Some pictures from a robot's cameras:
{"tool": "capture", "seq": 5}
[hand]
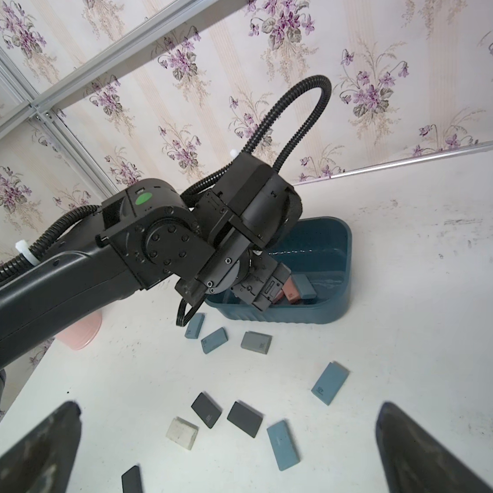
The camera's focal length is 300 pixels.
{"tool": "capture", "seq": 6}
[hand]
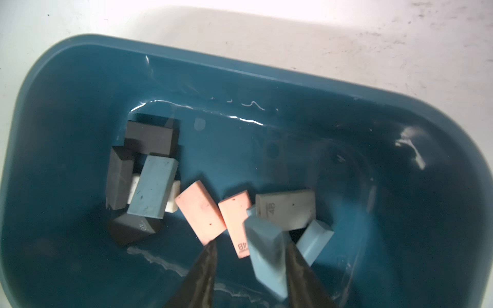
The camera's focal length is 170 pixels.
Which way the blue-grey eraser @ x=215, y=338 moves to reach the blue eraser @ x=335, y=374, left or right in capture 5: right.
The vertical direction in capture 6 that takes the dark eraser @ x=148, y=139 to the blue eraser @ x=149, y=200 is down.
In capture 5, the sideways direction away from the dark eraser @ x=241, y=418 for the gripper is left.
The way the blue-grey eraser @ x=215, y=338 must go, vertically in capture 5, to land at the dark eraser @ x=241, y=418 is down.
